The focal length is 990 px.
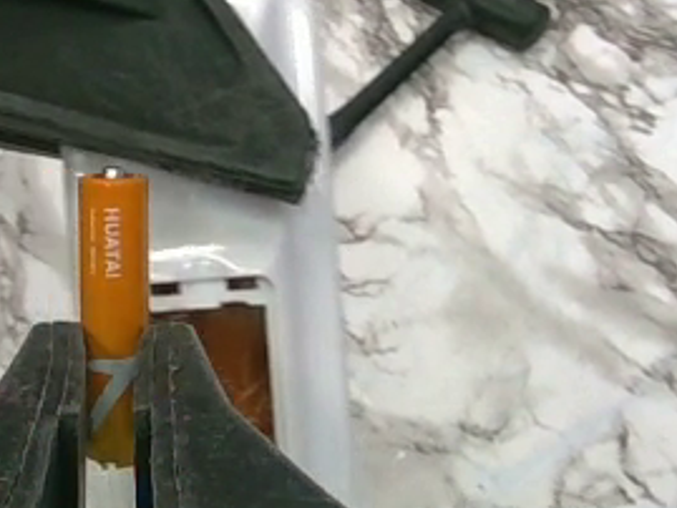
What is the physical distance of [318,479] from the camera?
17.5cm

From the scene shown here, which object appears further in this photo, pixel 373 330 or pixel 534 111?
pixel 534 111

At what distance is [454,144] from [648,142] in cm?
8.1

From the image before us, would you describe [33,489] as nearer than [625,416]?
Yes

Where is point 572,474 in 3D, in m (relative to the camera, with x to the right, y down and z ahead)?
(0.083, 0.080, 0.381)

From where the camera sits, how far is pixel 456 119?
0.471 meters

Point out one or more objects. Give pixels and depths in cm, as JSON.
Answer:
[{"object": "remote control", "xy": [300, 315], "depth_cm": 17.4}, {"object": "orange battery", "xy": [114, 270], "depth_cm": 13.6}]

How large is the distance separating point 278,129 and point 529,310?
272 mm

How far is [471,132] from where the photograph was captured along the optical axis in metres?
0.467

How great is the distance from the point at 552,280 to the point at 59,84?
29.9cm

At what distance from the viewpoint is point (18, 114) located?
0.153 meters

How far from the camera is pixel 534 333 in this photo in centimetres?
41.2

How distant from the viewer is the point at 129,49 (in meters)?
0.159

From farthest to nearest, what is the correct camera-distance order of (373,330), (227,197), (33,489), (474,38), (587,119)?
(474,38), (587,119), (373,330), (227,197), (33,489)

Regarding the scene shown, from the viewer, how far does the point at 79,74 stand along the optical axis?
15.8 centimetres

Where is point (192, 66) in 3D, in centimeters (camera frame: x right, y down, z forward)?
(-2.4, -3.1, 16.1)

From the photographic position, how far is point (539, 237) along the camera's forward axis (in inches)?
17.11

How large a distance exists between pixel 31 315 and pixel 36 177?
0.081m
